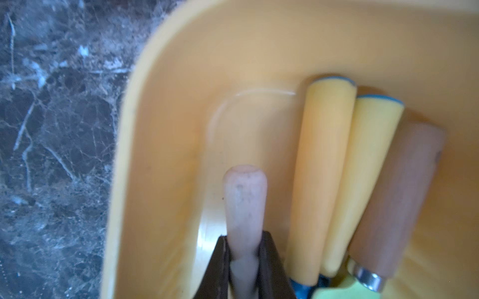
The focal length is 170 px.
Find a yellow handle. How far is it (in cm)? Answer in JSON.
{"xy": [331, 91], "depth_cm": 8.9}
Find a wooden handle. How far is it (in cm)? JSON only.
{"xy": [403, 192], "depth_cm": 9.1}
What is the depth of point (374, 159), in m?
0.09
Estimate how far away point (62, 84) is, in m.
0.13
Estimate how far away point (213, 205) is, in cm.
12.6
